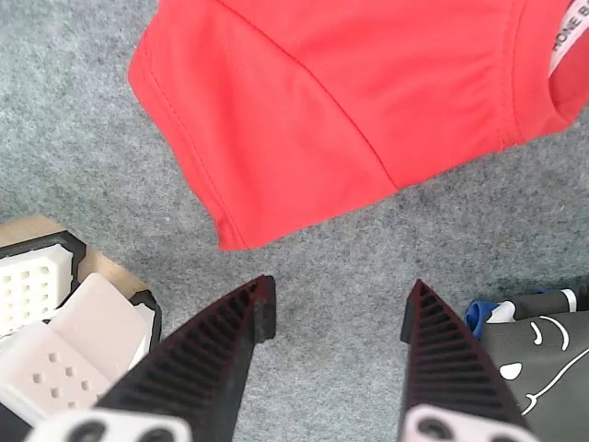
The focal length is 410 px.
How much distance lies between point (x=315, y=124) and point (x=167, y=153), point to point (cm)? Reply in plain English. The 3D distance between point (x=315, y=124) and point (x=167, y=153) comes to 7 cm.
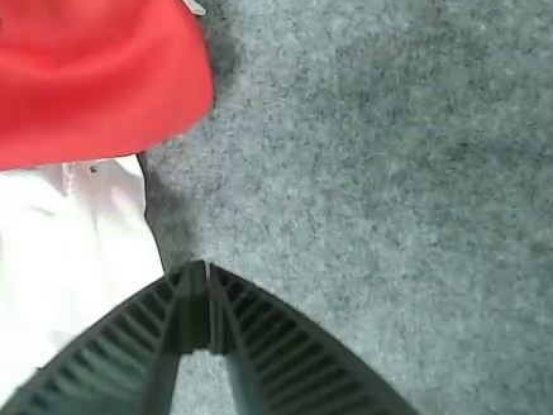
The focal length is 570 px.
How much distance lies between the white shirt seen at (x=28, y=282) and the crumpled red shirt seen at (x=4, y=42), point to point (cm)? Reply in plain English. The 3D distance between the white shirt seen at (x=28, y=282) and the crumpled red shirt seen at (x=4, y=42) comes to 8 cm.
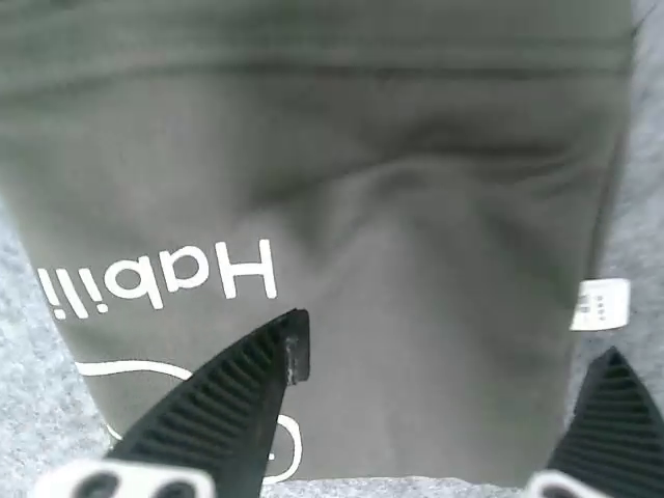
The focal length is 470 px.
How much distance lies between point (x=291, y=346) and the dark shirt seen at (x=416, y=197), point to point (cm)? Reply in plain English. The 3D distance between point (x=291, y=346) and the dark shirt seen at (x=416, y=197) comes to 6 cm.
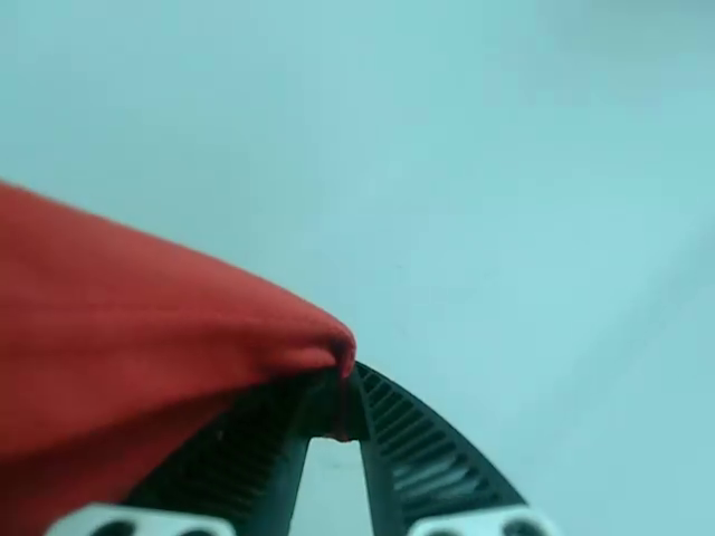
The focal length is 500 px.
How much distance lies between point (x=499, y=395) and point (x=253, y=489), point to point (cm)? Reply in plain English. The 3D distance between point (x=499, y=395) and point (x=253, y=489) comes to 23 cm.
